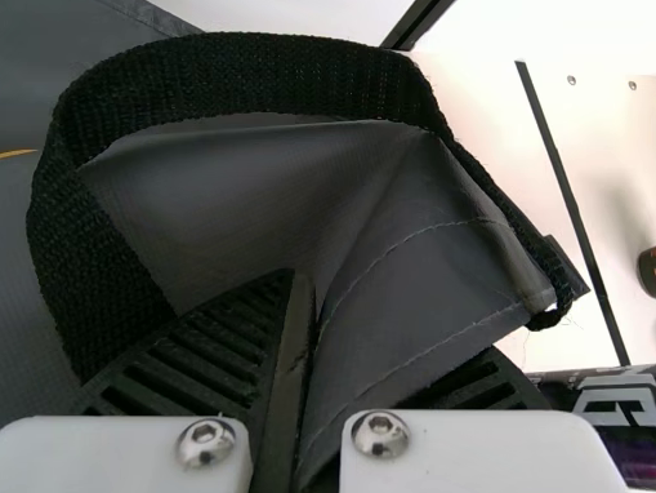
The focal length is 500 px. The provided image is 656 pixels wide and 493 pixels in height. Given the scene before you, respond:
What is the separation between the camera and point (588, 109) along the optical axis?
24.22 inches

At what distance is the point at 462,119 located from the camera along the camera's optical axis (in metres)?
0.51

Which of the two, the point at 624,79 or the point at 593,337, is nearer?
the point at 593,337

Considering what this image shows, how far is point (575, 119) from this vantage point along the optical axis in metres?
0.60

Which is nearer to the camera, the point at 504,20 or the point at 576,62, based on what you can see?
the point at 504,20

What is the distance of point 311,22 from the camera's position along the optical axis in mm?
433

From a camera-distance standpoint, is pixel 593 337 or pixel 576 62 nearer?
pixel 593 337

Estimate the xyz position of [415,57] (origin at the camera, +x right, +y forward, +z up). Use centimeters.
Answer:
(9.0, 50.6, 19.3)

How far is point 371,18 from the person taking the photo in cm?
44.7

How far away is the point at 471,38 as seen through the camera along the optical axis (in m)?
0.51

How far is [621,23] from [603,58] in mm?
79

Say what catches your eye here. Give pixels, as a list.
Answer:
- black handle (240,74)

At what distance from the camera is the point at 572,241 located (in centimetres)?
53.0

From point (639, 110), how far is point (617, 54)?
0.10m

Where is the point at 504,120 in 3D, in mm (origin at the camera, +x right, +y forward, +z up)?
(194, 539, 138)

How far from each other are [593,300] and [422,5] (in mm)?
346

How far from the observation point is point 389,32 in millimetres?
471

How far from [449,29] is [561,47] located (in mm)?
177
